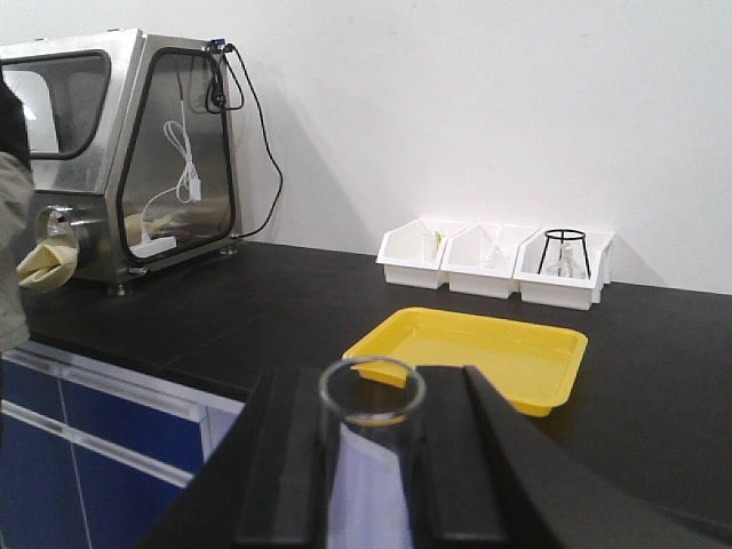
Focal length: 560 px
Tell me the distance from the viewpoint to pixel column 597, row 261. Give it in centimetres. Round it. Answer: 110 centimetres.
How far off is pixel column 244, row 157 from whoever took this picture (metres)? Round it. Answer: 1.72 metres.
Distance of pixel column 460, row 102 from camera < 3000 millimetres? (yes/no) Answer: Yes.
